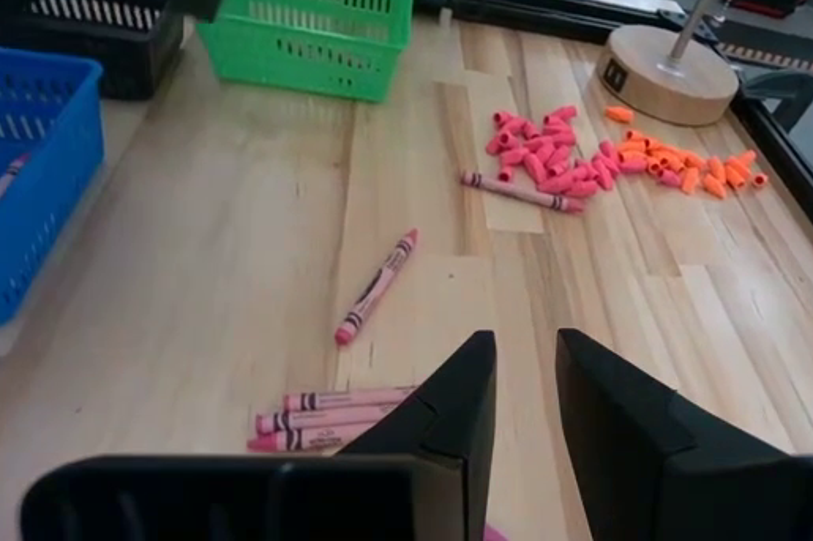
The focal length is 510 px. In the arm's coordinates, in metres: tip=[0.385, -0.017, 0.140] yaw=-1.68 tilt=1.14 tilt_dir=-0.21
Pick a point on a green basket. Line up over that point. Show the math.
Green basket: pixel (311, 32)
Going straight down, the gripper lands: below the image
Offset right in the image ≈ -0.119 m
Offset up in the image ≈ 0.302 m
Image right, in the arm's axes = (cos(yaw), sin(yaw)) = (cos(-1.68), sin(-1.68)) = (-0.109, -0.994)
Image up, in the arm's axes = (-sin(yaw), cos(yaw)) = (0.994, -0.109)
Move = offset right × image right + offset up × image up = -0.119 × (-0.109, -0.994) + 0.302 × (0.994, -0.109) = (0.313, 0.085) m
Goal = tip + move = (0.385, -0.017) + (0.313, 0.085) = (0.698, 0.068) m
Distance to move = √(0.313² + 0.085²) = 0.324 m
Lined up before moving (within 0.02 m)? 0.324 ≥ 0.02, so no
